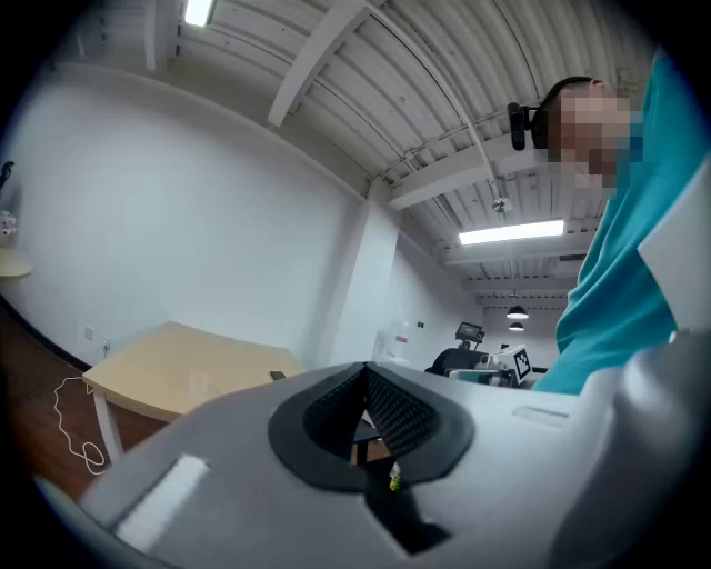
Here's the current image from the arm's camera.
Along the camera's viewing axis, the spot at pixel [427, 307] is 114.3 inches out.
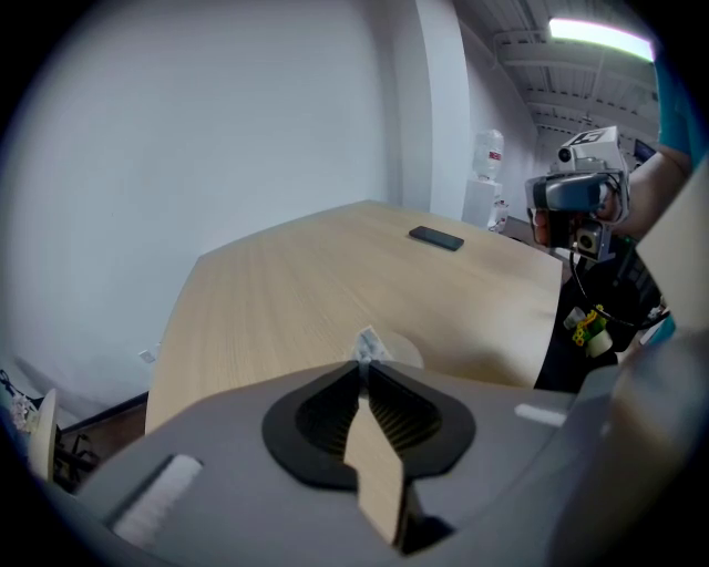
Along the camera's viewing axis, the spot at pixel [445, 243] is 16.3 inches out.
